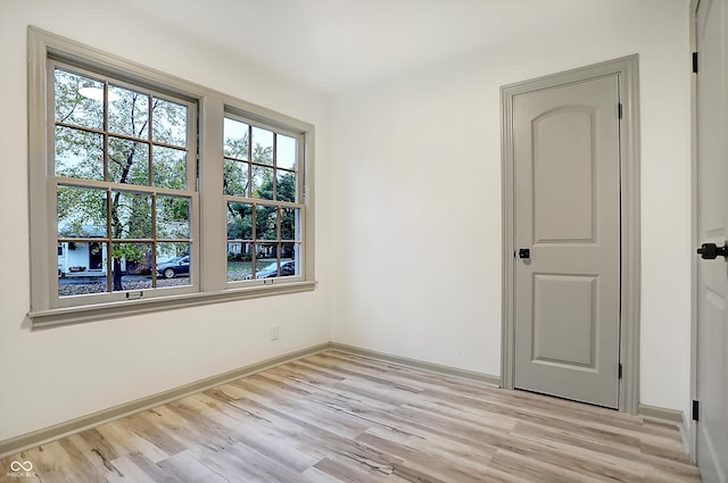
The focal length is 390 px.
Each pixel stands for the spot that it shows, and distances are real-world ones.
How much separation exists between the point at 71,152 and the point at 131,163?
1.07 ft

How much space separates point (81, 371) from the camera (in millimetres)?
2205

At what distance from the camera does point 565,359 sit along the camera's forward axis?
2.62 meters

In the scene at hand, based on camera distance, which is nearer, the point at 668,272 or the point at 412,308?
the point at 668,272

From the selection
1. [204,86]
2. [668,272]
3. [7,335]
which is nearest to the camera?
[7,335]

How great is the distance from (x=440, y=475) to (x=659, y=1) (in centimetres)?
293

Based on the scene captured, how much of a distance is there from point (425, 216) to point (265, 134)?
5.17 feet

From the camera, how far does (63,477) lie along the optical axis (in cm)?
175

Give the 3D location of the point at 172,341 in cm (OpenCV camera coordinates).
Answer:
(-131, 68, 264)

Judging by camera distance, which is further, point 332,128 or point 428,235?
point 332,128

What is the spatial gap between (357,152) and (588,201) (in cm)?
202

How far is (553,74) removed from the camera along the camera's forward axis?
2678mm

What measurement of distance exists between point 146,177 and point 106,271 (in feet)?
2.14

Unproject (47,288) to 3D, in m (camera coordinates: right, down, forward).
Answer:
(-1.72, 0.25, 2.10)

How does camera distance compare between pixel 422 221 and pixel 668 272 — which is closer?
pixel 668 272

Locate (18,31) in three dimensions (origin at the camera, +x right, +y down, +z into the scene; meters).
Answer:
(-1.79, -1.09, 2.00)

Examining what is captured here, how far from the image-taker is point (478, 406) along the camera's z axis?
2527 mm

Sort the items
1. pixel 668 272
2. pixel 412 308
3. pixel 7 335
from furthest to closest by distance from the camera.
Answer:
pixel 412 308
pixel 668 272
pixel 7 335

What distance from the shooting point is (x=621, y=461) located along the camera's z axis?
1864 mm

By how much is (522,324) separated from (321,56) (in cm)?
256

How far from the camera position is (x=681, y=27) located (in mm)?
2271

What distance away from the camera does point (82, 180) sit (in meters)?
2.26

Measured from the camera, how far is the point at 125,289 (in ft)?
8.16
